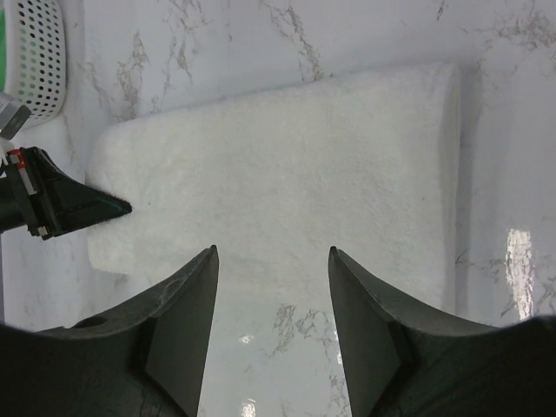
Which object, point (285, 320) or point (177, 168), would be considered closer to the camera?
point (285, 320)

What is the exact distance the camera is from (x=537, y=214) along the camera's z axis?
23.0cm

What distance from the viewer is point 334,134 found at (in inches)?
10.98

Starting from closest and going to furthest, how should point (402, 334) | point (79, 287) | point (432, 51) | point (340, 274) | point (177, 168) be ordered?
point (402, 334) → point (340, 274) → point (432, 51) → point (177, 168) → point (79, 287)

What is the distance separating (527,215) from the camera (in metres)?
0.233

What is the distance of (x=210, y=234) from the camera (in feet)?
1.153

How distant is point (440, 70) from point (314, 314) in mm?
228

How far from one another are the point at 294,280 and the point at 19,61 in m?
0.466

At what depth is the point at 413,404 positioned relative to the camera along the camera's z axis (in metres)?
0.066

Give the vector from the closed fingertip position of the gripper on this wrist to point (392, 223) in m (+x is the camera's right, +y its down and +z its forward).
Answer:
(0.092, -0.010, 0.114)

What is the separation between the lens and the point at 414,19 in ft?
0.872

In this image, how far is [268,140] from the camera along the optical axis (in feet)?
1.021

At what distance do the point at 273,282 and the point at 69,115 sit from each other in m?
0.435

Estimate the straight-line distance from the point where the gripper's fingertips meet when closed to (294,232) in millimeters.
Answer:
157

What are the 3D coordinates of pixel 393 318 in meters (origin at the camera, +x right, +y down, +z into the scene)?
(0.026, 0.024, 0.076)

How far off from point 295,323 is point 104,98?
1.322 ft

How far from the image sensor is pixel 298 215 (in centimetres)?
30.1

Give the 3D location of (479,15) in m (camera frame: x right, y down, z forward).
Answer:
(0.147, -0.141, 0.244)

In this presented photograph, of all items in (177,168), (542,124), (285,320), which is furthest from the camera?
(177,168)

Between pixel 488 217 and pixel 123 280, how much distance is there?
17.28 inches

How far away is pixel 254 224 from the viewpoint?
0.325 metres

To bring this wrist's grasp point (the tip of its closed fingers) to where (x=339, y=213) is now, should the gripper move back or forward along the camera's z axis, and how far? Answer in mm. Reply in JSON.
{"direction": "forward", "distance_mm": 133}

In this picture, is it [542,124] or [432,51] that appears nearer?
[542,124]

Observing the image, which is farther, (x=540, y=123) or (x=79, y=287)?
(x=79, y=287)

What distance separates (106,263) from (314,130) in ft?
1.075

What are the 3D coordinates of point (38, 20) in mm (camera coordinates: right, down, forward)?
(-336, -267, 475)

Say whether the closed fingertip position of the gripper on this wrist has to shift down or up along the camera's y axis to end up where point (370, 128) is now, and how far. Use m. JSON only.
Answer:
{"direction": "up", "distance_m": 0.084}
